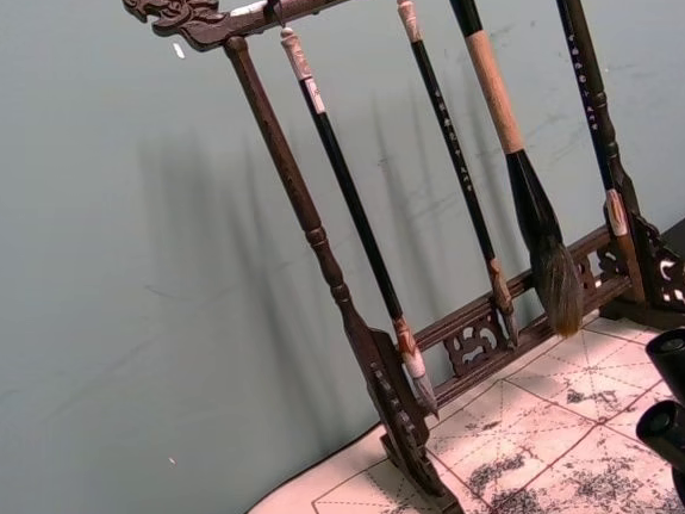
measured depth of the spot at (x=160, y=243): 52 centimetres
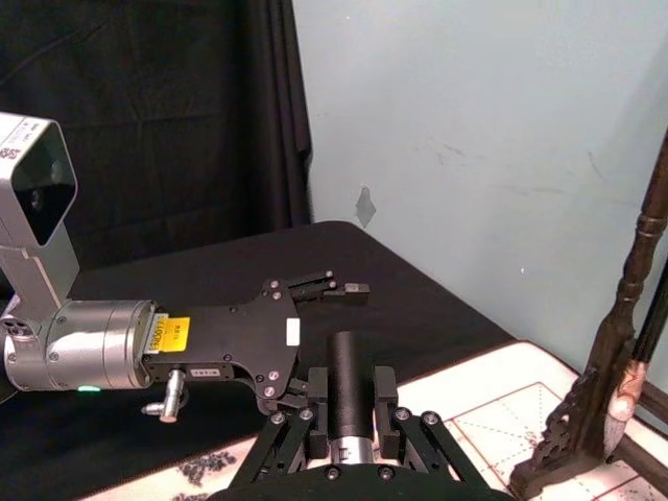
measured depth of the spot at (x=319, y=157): 81 centimetres
